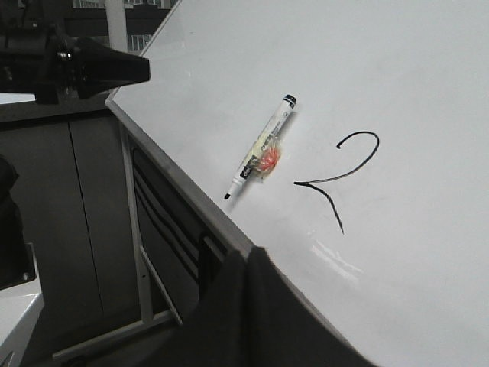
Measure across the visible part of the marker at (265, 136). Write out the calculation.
Actual size ≈ 13.8 cm
Endpoints: (226, 198), (292, 96)
Size in pixels = sqrt((292 - 226)^2 + (198 - 96)^2) = 121 px
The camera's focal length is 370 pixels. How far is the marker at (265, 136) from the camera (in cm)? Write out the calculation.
Depth = focal length * actual size / size in pixels = 370 * 13.8 / 121 = 42.2 cm
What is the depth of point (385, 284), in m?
0.286
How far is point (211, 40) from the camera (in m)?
0.658
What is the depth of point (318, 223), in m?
0.349
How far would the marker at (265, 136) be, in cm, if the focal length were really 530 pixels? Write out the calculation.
Depth = focal length * actual size / size in pixels = 530 * 13.8 / 121 = 60.4 cm
